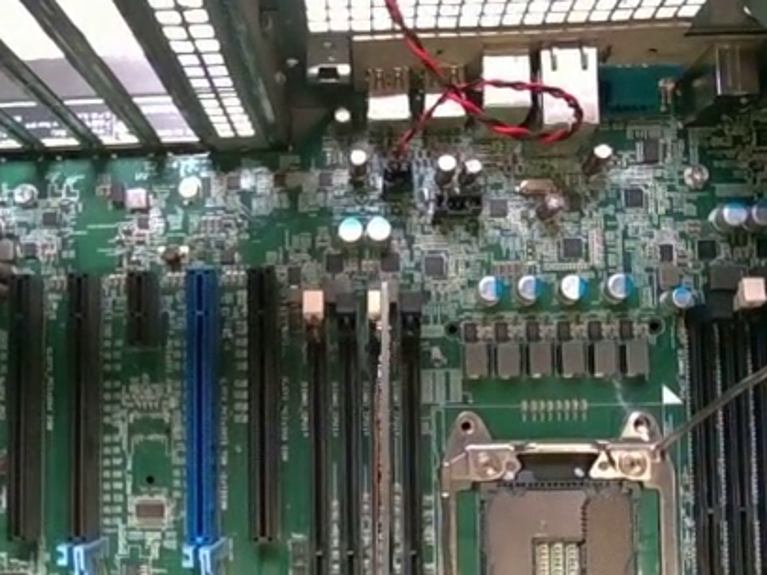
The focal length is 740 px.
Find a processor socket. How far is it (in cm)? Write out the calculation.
Pixel: (549, 562)
Edges: (438, 559), (679, 559)
Size in pixels = 679 − 438 = 241 px
Real size ≈ 7.8 cm
Depth = focal length × real size ÷ size in pixels = 740 × 7.8 ÷ 241 = 24.0 cm
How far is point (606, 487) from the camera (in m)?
0.24
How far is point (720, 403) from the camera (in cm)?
20.2
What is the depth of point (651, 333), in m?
0.24
